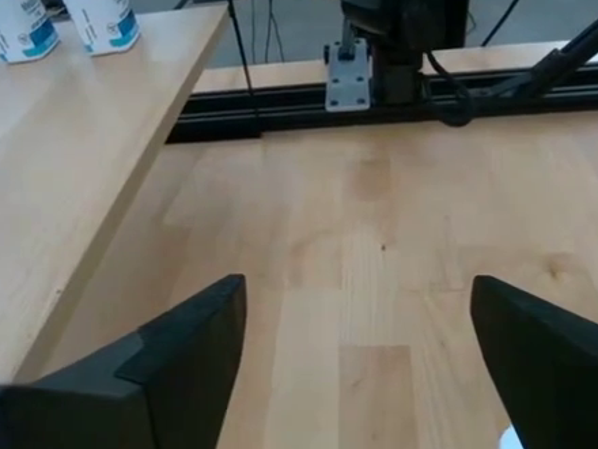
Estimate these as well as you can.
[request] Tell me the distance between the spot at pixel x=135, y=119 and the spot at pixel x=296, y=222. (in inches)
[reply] 6.8 inches
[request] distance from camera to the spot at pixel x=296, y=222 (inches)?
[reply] 16.0 inches
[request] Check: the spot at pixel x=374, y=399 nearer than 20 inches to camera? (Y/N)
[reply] Y
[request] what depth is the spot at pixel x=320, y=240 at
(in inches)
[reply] 15.2 inches
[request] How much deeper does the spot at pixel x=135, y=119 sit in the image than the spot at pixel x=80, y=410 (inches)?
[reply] 9.3 inches
